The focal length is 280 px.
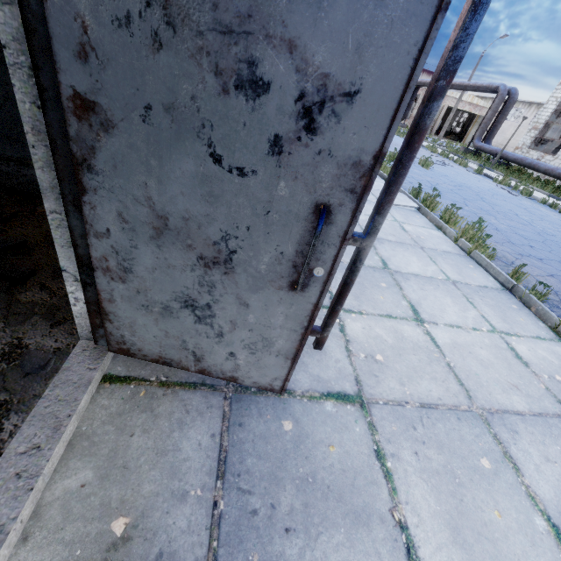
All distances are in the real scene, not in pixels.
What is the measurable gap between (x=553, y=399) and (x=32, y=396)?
4.01m

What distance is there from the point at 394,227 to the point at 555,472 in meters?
4.10

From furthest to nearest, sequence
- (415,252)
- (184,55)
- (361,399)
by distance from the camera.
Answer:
(415,252) > (361,399) > (184,55)

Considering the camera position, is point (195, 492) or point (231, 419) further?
point (231, 419)

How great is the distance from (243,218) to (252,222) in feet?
0.13

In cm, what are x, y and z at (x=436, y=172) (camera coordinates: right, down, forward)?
(694, -483, 1251)

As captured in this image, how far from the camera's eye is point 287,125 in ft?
3.19

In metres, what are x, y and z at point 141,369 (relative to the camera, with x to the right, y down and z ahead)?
(-0.93, 0.60, 1.88)

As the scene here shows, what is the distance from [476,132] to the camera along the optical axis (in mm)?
23516

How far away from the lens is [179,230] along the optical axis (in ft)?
4.11

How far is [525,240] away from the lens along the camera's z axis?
678 centimetres

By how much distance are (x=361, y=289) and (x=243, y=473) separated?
91.3 inches

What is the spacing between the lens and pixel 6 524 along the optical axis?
1117 millimetres

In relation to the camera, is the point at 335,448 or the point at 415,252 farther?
the point at 415,252

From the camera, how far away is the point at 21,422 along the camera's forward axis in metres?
1.40

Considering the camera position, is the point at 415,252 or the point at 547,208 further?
the point at 547,208

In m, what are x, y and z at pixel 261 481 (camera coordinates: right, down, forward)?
(-0.10, 1.09, 1.52)

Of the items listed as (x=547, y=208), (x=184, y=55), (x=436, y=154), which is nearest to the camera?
(x=184, y=55)

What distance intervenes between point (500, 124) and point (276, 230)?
101 feet

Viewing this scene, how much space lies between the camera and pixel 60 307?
78.8 inches

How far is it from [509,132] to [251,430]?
6784cm

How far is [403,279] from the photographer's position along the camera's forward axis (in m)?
3.76

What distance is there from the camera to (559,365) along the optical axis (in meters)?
3.01
